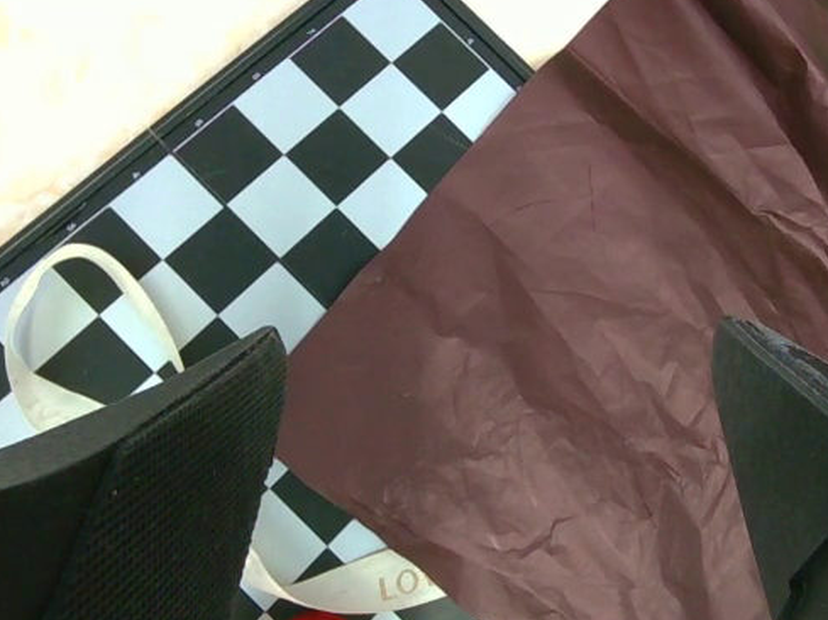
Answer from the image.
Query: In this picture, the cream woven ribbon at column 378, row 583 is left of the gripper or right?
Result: Left!
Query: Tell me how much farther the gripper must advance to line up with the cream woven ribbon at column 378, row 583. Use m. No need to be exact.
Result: Still 0.01 m.
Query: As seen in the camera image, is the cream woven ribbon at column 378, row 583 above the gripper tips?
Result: No.
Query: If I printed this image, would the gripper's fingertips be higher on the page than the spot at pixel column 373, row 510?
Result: Yes.
